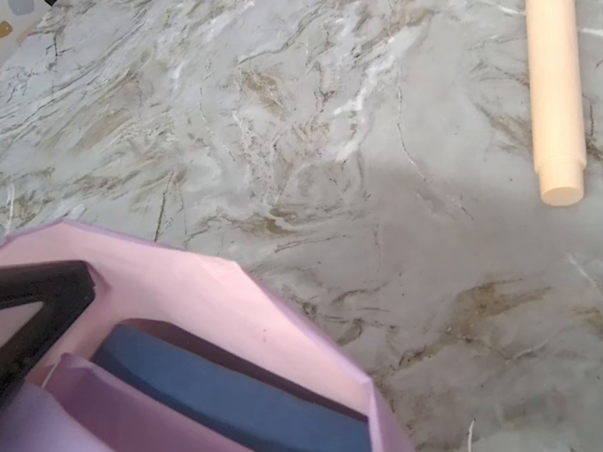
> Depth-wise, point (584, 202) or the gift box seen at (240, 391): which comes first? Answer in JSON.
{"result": "gift box seen at (240, 391)"}
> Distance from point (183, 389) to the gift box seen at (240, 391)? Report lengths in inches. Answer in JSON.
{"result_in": 0.9}
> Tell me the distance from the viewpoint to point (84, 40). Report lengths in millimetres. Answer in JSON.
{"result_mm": 574}
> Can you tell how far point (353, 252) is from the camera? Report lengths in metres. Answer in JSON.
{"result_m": 0.316}
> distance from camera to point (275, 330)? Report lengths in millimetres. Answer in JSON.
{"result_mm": 140}
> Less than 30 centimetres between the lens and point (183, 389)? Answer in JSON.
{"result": true}
